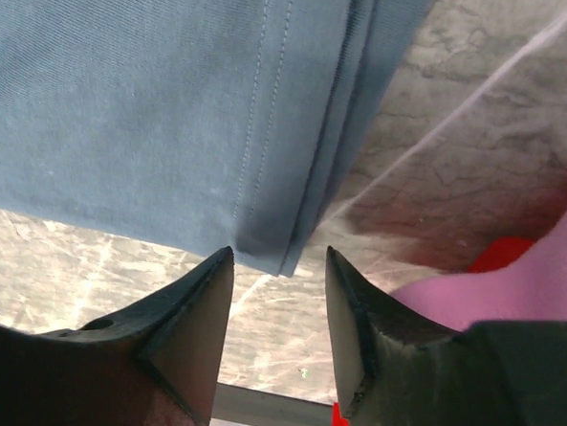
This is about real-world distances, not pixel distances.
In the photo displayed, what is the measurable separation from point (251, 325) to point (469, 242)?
144 millimetres

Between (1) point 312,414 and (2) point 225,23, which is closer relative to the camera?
(2) point 225,23

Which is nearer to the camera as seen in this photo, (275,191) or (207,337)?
(207,337)

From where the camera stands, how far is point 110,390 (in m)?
0.057

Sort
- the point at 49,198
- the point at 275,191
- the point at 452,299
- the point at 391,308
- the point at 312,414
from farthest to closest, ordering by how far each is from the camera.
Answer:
the point at 312,414 → the point at 49,198 → the point at 275,191 → the point at 452,299 → the point at 391,308

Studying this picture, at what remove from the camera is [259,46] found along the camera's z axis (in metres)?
0.104

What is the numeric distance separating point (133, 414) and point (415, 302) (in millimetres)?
84

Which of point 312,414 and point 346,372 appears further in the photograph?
point 312,414

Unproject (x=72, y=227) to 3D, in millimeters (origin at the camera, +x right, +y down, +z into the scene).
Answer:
(-105, 7, 188)

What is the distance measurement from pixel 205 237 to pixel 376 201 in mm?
80

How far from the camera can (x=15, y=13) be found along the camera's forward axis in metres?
0.108

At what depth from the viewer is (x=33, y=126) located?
14.0 cm

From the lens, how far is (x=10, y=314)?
294 millimetres

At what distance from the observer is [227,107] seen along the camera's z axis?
121 millimetres

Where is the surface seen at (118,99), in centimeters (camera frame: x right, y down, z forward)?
(-5.5, -3.8, 12.5)

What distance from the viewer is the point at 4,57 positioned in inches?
4.71

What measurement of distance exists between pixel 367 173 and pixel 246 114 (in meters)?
0.047

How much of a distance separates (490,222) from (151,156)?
130 mm

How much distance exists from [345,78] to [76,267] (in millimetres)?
191

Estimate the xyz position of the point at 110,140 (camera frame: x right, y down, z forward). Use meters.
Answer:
(-0.064, -0.027, 0.139)

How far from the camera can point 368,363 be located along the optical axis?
0.204 ft

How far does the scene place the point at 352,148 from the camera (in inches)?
4.93

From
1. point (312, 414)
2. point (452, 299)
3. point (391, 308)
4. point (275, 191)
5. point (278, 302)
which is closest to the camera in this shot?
point (391, 308)
